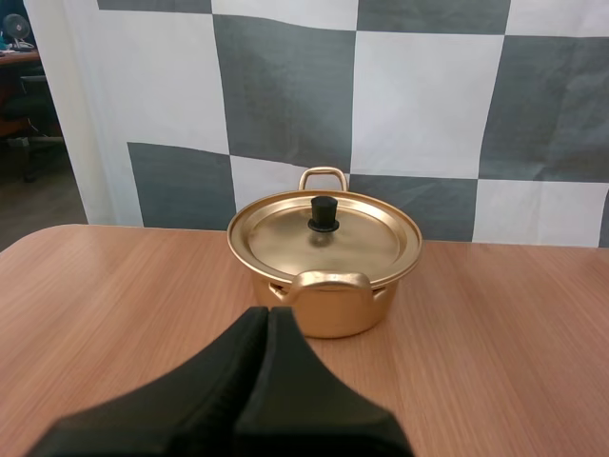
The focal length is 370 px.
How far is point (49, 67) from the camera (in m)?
0.44
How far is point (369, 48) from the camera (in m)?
0.41
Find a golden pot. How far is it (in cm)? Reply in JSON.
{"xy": [328, 256], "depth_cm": 29.4}
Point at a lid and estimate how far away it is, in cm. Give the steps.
Location: (288, 233)
Edge pixels: (230, 223), (418, 229)
Apparent size = sqrt((418 - 230)^2 + (229 - 223)^2) = 188 px
Actual size ≈ 17.2 cm
Distance = focal length * actual size / apparent size = 370 * 17.2 / 188 = 33.9 cm
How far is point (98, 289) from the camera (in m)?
0.37
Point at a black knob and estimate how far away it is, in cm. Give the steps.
Location: (324, 205)
Edge pixels: (323, 196), (323, 231)
Apparent size = 231 - 196 = 35 px
Actual size ≈ 3.2 cm
Distance = focal length * actual size / apparent size = 370 * 3.2 / 35 = 33.8 cm
